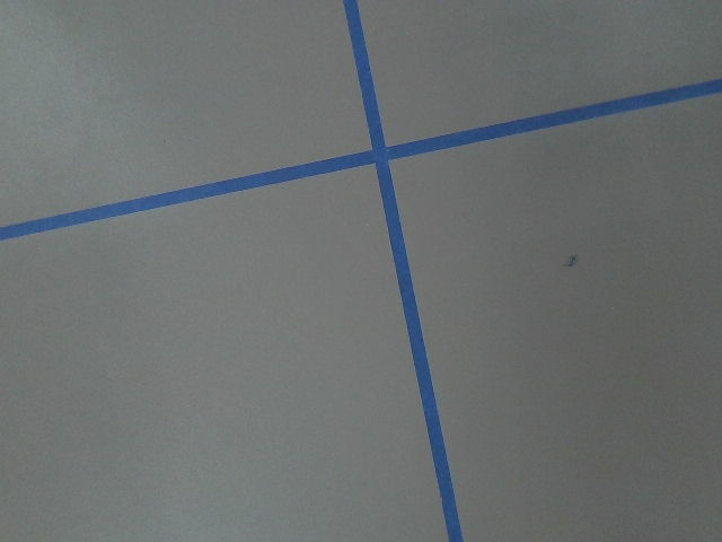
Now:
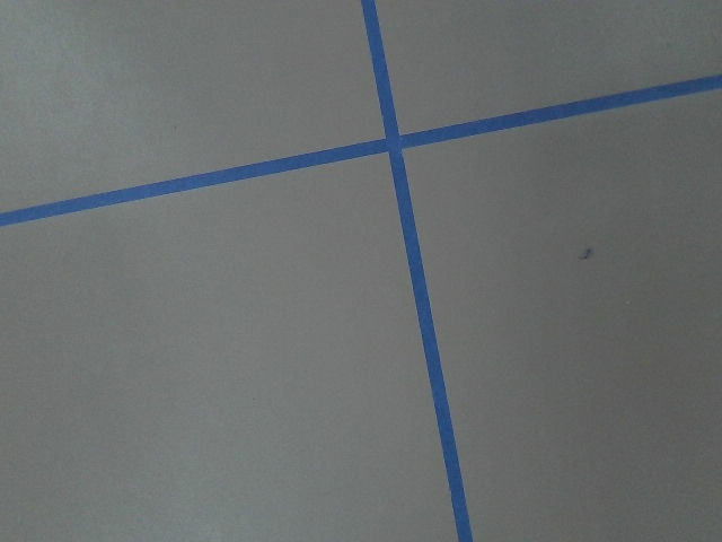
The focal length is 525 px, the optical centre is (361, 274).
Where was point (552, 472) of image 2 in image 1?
[541, 477]
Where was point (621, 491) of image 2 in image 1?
[609, 495]
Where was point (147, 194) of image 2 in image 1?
[137, 208]
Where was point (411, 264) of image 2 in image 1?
[399, 274]
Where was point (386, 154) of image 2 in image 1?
[373, 165]
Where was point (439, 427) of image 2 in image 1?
[429, 434]
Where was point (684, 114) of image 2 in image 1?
[665, 122]
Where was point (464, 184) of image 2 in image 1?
[450, 194]
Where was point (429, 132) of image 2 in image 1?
[415, 143]
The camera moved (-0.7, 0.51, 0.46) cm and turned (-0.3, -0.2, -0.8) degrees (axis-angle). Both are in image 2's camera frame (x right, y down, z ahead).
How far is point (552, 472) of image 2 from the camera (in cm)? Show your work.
In image 1: (541, 477)
Lens distortion: small
With the camera's turn undone = (541, 477) rotated by (0.3, 0.2, 0.8) degrees = (540, 477)
Parallax in x = 540 - 552 = -12 px
Pixels from centre = 540 - 361 = 179 px
Depth = (focal length · move right - pixels from centre · move ahead) / parallax = (525 · (-0.7) - 179 · 0.46) / (-12) = (-367.5 - 82.34) / (-12) = -449.84 / (-12) = 37.5 cm
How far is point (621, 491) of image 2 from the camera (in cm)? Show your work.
In image 1: (609, 495)
Lens distortion: small
With the camera's turn undone = (609, 495) rotated by (0.3, 0.2, 0.8) degrees = (608, 496)
Parallax in x = 608 - 621 = -13 px
Pixels from centre = 608 - 361 = 247 px
Depth = (focal length · move right - pixels from centre · move ahead) / parallax = (525 · (-0.7) - 247 · 0.46) / (-13) = (-367.5 - 113.62) / (-13) = -481.12 / (-13) = 37.0 cm
